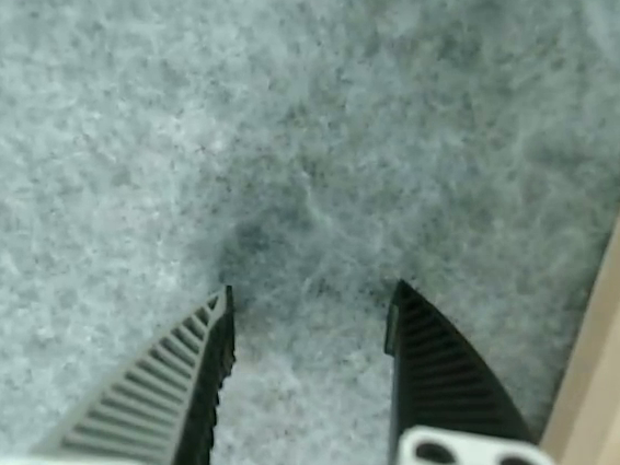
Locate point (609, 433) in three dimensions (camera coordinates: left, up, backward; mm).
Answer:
(-66, -44, -114)

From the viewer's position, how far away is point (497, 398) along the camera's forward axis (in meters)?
0.088

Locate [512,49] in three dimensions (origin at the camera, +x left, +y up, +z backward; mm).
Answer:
(-39, 36, -100)

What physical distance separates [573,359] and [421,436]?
0.208 feet

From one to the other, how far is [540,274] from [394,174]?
0.042 meters

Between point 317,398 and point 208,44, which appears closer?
point 208,44

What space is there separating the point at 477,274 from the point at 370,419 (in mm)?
45

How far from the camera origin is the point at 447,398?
88 millimetres

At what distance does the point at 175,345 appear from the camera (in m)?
0.095

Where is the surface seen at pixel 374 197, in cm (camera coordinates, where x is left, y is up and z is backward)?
(-1.4, 0.7, -10.6)

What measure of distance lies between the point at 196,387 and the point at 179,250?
32mm

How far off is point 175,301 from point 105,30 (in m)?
0.058

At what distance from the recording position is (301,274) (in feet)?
0.364

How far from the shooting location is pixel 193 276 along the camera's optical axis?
0.109 meters

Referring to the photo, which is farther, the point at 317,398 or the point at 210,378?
the point at 317,398

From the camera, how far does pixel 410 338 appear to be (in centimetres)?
10.3

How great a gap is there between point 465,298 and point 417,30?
5.9 cm

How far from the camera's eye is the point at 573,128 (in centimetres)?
10.6

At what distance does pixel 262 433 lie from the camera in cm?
12.4

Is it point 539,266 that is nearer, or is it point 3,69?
point 3,69

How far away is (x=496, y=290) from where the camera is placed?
0.116 metres
